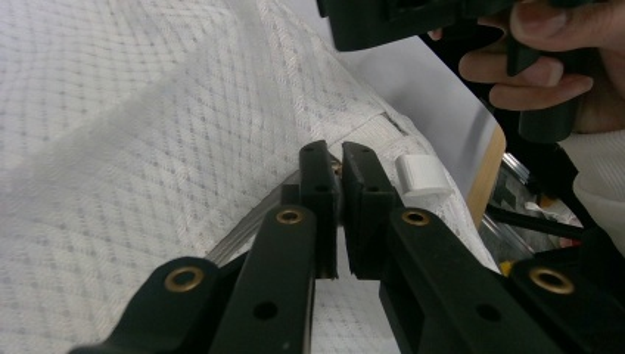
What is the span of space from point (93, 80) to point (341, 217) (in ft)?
0.417

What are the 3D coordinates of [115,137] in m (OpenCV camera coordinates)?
(-0.084, -0.017, 0.136)

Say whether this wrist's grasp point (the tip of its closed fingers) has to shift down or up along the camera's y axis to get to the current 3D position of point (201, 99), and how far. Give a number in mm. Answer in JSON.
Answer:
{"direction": "up", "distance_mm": 41}

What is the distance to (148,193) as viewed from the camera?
5.30 inches

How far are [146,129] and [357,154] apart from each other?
99 millimetres

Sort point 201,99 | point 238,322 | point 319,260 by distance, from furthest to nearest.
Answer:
point 201,99 > point 319,260 > point 238,322

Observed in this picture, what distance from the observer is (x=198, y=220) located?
141 millimetres

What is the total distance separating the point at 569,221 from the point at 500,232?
1.058 ft

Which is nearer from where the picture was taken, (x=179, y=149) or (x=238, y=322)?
(x=238, y=322)

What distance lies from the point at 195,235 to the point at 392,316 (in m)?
0.091

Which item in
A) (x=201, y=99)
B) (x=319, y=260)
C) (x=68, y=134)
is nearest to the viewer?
(x=319, y=260)

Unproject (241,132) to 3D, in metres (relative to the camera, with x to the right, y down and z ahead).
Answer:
(-0.037, -0.023, 0.164)

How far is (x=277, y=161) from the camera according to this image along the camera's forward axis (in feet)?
0.546

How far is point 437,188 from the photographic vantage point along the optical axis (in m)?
0.144

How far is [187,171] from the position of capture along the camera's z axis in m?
0.146

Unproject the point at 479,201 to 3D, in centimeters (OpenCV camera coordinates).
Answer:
(13.5, 1.9, 25.7)

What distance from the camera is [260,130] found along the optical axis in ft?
0.553

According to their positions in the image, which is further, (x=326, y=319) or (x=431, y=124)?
(x=431, y=124)

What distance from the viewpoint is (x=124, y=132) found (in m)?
0.138

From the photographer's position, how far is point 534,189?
159.0 centimetres

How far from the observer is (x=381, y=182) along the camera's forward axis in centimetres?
8.6

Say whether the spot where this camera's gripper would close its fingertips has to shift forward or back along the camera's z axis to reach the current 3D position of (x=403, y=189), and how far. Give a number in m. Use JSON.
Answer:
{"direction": "forward", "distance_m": 0.029}

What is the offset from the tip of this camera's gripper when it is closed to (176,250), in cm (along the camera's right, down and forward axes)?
(-6.5, 2.7, 1.7)

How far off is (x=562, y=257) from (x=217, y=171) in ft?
4.921

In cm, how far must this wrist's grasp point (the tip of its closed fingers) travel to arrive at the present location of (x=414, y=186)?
4.3

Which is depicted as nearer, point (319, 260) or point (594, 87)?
point (319, 260)

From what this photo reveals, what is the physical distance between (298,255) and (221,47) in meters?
0.143
